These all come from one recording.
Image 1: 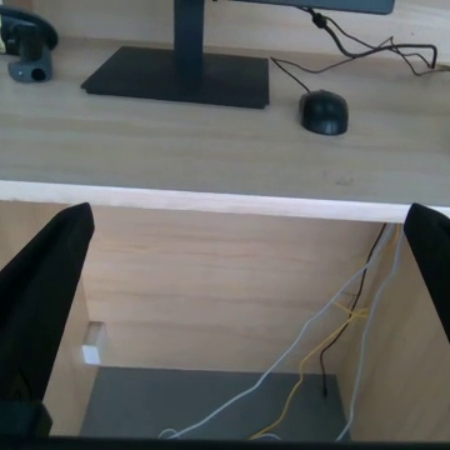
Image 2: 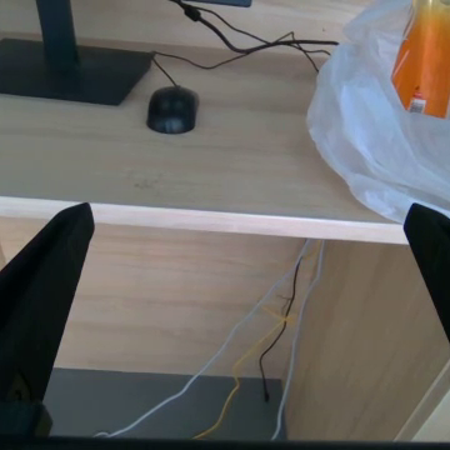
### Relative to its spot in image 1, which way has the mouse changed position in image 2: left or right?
left

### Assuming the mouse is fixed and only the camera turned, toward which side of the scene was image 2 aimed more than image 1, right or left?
right

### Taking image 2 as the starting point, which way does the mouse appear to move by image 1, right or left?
right

